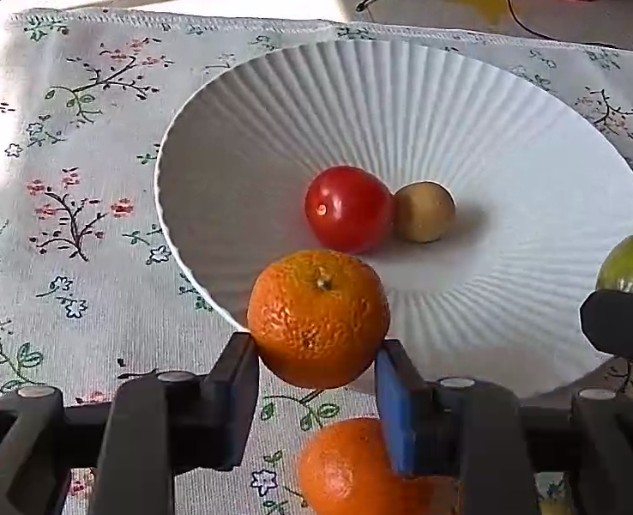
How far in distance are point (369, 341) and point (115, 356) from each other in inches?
4.62

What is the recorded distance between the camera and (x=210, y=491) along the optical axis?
199 millimetres

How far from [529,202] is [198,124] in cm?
15.4

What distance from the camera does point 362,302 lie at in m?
0.149

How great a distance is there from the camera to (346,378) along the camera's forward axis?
150mm

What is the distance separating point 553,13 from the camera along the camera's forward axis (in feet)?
3.988

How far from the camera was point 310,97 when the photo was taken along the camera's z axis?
11.92 inches

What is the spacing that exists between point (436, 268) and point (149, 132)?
16.0cm

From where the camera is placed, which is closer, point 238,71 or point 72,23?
point 238,71

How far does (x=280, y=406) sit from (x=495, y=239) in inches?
4.87

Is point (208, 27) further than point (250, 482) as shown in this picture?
Yes

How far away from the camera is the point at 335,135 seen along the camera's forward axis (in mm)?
301

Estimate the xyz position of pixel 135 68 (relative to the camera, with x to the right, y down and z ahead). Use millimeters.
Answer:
(-106, -108, 349)

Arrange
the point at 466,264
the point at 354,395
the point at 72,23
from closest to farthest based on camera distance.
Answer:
the point at 354,395 → the point at 466,264 → the point at 72,23

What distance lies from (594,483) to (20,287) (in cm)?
22.6

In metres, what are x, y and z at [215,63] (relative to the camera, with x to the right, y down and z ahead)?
(-0.059, -0.112, 0.358)

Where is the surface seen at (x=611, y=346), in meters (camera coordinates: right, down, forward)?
(0.081, 0.026, 0.161)

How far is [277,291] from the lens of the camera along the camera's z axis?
151mm

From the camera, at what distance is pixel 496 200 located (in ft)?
0.958

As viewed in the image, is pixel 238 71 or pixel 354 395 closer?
pixel 354 395

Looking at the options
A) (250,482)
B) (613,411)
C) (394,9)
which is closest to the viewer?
(613,411)

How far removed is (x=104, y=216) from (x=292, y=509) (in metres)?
0.154

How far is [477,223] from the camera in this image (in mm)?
286
